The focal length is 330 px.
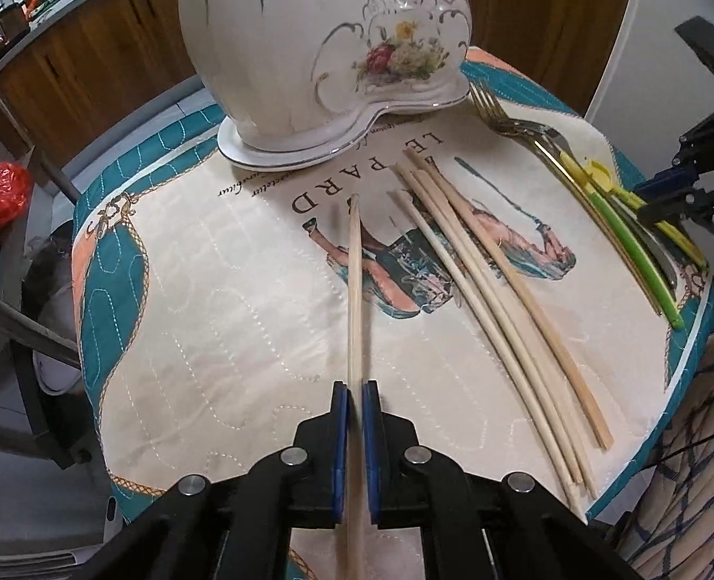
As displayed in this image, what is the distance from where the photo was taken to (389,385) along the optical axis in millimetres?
130

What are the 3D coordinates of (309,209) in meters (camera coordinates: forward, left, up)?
(0.174, 0.026, 0.044)

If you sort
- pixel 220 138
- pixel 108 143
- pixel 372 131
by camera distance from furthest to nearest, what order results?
pixel 108 143 > pixel 372 131 > pixel 220 138

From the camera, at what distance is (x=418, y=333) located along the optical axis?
139 mm

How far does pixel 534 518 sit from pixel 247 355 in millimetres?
125

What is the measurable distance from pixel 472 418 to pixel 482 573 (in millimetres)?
87

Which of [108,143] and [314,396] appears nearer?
[314,396]

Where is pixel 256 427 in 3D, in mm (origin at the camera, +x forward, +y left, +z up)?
(123, 42, -56)

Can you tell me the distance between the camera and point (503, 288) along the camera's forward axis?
0.485 ft

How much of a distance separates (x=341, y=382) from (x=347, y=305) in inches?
1.52

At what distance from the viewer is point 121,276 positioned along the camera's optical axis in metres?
0.161

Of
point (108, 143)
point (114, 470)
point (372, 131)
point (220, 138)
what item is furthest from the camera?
point (108, 143)

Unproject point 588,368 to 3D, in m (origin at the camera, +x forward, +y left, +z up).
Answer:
(0.126, -0.112, -0.035)

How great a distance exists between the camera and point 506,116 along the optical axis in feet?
0.700

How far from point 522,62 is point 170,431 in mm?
654

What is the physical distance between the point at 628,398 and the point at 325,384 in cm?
15.3

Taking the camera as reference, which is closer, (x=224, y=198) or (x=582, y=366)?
(x=582, y=366)

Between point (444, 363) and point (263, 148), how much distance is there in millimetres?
147

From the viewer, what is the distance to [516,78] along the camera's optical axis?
246mm

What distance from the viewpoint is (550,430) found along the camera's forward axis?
4.56 inches

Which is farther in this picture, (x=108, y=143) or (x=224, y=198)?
(x=108, y=143)

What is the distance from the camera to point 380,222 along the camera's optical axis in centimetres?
16.8

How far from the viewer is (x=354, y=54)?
127 mm
